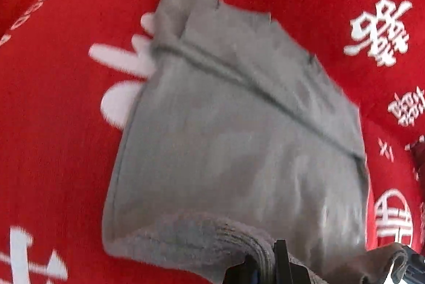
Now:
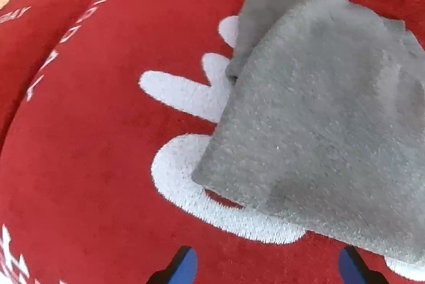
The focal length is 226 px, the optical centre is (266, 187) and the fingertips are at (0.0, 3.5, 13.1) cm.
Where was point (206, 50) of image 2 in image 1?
[133, 33]
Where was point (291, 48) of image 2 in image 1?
[190, 39]
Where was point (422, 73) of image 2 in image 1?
[280, 51]
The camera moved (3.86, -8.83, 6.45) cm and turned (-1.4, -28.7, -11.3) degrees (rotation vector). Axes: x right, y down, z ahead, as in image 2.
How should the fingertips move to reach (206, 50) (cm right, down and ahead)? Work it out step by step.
In image 1: (133, 33)
Lens distortion: too large to triangulate
Depth: about 16.4 cm
Right of the camera: about -5.1 cm
Down from the camera: about -11.8 cm
From the fingertips = (right, down, depth) - fingertips = (-5.1, -11.8, 16.4) - (0.0, 3.5, 13.1) = (-5.1, -15.3, 3.3) cm
Is that point where the fingertips would close? no
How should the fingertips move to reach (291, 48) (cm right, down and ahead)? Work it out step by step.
In image 1: (190, 39)
Lens distortion: too large to triangulate
Depth: about 15.3 cm
Right of the camera: about 2.0 cm
Down from the camera: about -10.9 cm
From the fingertips = (right, down, depth) - fingertips = (2.0, -10.9, 15.3) - (0.0, 3.5, 13.1) = (2.0, -14.4, 2.2) cm
Is that point where the fingertips would close? no
